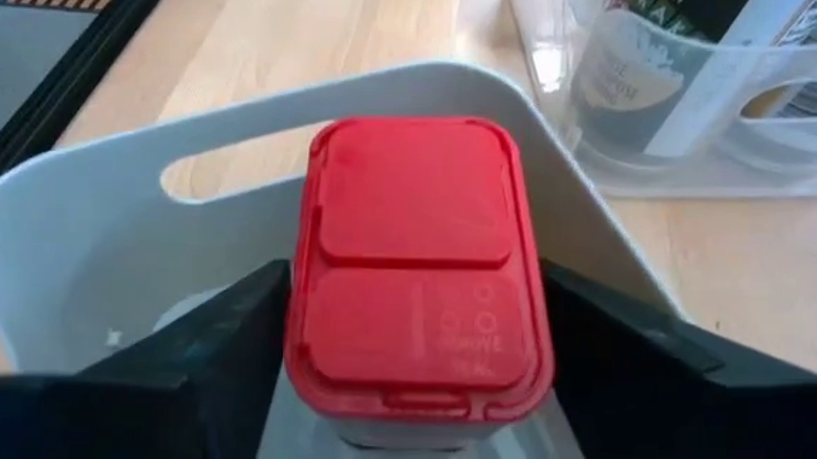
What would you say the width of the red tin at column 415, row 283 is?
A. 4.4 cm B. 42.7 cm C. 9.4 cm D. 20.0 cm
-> A. 4.4 cm
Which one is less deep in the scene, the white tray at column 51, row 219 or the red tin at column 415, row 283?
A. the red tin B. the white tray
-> A. the red tin
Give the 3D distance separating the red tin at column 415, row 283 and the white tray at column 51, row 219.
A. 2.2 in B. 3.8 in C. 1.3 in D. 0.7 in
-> B. 3.8 in
